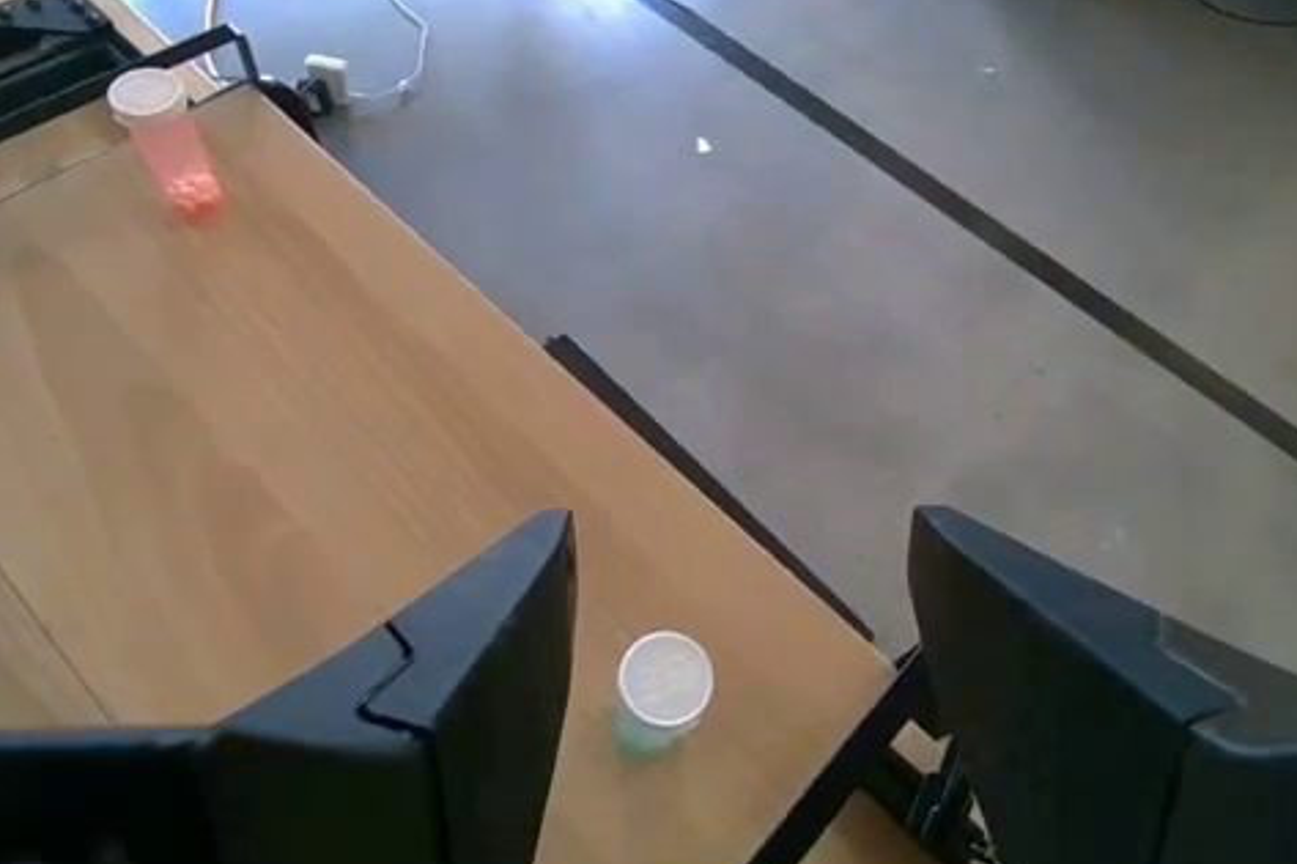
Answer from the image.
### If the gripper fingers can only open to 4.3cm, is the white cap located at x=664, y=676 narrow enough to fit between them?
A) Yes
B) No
A

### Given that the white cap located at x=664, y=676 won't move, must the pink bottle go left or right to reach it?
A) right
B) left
A

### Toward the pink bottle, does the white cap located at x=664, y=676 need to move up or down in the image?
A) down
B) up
B

